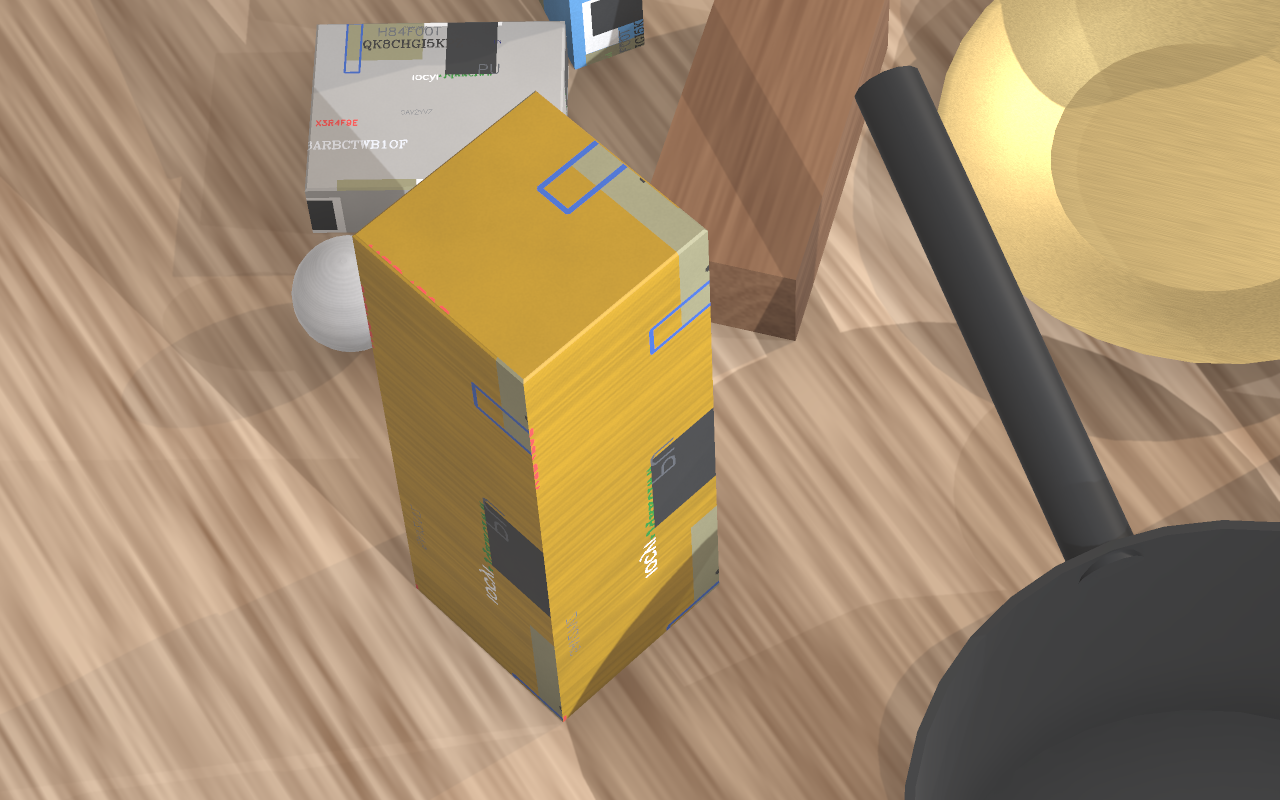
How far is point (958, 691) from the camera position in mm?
1026

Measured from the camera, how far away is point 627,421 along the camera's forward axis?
1.030 metres

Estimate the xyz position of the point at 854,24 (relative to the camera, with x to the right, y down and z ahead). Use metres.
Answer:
(0.075, -0.132, 1.238)

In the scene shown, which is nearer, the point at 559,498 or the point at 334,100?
the point at 559,498

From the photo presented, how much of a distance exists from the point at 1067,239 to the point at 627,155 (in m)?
0.160

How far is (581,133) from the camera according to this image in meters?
1.008

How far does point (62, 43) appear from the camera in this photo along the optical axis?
129.4cm

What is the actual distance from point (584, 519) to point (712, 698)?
0.117m

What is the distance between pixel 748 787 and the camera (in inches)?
44.29

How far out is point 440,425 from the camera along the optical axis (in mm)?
1041

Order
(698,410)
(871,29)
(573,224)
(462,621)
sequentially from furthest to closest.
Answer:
1. (871,29)
2. (462,621)
3. (698,410)
4. (573,224)

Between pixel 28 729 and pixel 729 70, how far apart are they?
0.330 m

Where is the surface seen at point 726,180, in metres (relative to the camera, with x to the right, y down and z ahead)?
(0.030, -0.075, 1.204)

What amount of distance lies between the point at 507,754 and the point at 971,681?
175mm

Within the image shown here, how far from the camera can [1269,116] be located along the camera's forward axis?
4.109 ft

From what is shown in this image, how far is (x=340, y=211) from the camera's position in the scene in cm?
123.3

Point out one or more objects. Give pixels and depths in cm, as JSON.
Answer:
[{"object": "block", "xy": [770, 146], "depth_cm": 121.1}]

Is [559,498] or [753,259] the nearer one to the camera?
[559,498]
